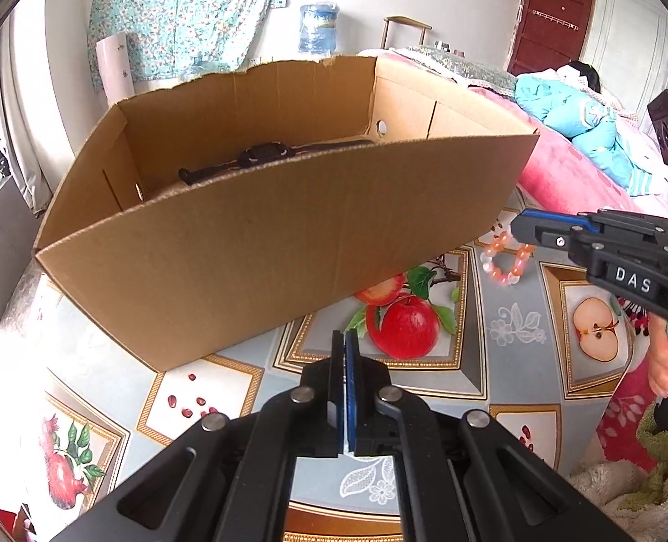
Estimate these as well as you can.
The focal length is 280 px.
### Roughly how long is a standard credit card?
A standard credit card is about 8.6 centimetres long.

### Guess how far the fruit-patterned tablecloth near (513, 363) is from the lens.
0.165 metres.

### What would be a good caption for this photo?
A gripper holds a beaded bracelet beside an open box while another gripper waits in front.

### How far from the camera would you say point (110, 202) is?
Somewhere near 0.142 metres.

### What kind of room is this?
It looks like a bedroom, with a bed covered in pink and blue bedding behind the table.

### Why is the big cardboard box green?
The cardboard box isn't green; it is plain brown.

